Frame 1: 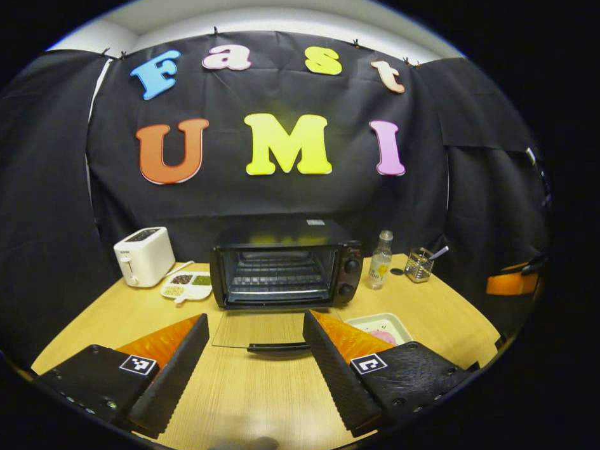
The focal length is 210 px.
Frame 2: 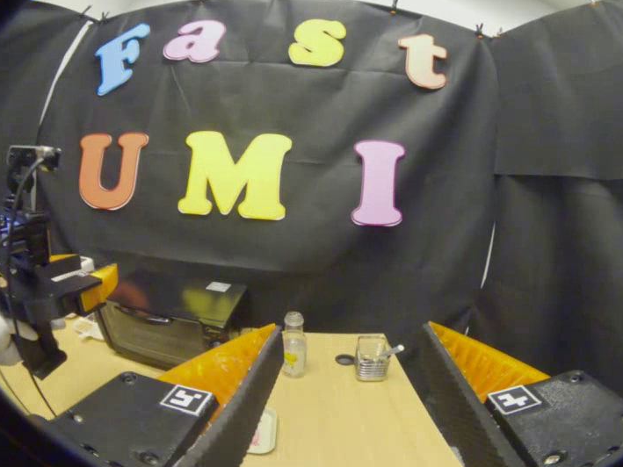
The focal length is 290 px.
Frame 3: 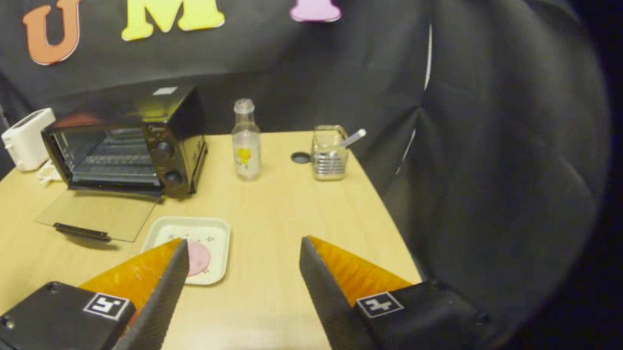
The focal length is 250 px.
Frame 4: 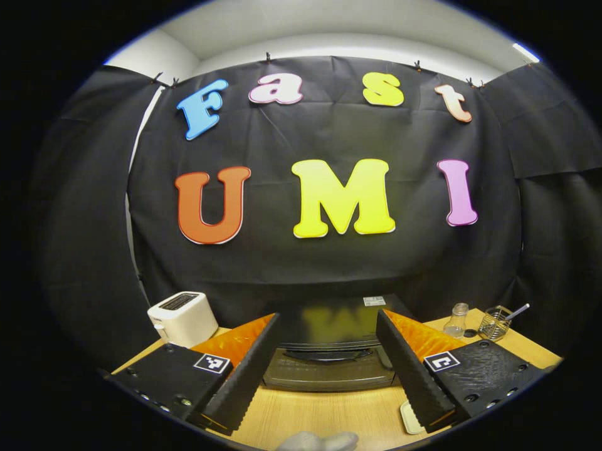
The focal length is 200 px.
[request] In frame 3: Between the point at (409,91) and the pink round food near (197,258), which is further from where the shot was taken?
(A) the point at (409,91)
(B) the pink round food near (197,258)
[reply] A
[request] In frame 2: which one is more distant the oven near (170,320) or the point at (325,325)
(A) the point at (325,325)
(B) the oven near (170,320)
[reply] A
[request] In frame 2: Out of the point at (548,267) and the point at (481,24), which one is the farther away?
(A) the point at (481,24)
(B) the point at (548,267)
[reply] A
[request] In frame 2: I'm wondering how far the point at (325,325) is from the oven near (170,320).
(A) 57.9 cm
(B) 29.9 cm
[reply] A
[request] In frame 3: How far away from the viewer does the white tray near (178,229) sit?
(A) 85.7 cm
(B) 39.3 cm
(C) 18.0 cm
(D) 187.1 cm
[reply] B
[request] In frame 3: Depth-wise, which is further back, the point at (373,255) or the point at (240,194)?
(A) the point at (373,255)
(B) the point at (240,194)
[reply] B
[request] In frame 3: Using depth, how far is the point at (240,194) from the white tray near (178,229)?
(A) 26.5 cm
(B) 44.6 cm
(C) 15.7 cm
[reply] C
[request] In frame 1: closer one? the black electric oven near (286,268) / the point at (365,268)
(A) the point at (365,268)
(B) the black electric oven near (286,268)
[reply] B
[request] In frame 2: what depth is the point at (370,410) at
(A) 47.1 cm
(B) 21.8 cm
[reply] A
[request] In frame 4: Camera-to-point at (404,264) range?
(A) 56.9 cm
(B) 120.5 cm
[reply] A
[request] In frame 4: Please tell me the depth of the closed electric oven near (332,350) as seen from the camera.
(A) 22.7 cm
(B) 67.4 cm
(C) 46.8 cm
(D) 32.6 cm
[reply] A
